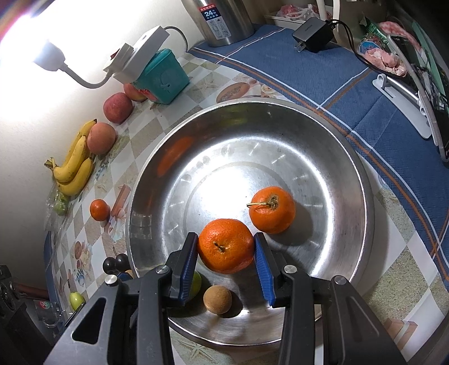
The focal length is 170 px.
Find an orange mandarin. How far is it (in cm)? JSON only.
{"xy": [226, 246], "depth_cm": 10.3}
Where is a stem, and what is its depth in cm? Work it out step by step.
Location: (262, 203)
Endpoints: (246, 205), (269, 203)
Apparent span = √((269 − 246)² + (205 − 203)²) = 23 px
Physical span ≈ 1.7 cm
Depth = focal length × physical span / apparent span = 170 × 1.7 / 23 = 12.6 cm
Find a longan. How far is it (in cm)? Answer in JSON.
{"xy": [217, 299], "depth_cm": 12.2}
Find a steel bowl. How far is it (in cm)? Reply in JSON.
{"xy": [351, 157], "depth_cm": 10.3}
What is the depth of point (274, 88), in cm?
19.2
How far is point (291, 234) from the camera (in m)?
0.137
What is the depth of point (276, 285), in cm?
7.0
